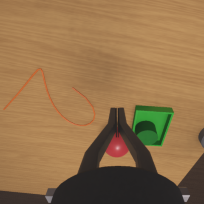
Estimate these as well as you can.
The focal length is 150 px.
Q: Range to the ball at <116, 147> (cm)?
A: About 31.4 centimetres from the camera.
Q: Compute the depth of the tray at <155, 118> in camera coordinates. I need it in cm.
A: 33.5 centimetres, roughly.
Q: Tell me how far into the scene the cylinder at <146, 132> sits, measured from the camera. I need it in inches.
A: Looks like 12.6 inches.
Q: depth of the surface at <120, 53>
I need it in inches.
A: The surface at <120, 53> sits about 10.4 inches away.
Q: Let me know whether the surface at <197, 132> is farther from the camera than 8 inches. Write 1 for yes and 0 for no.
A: 1
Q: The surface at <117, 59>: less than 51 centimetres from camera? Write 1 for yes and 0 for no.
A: 1
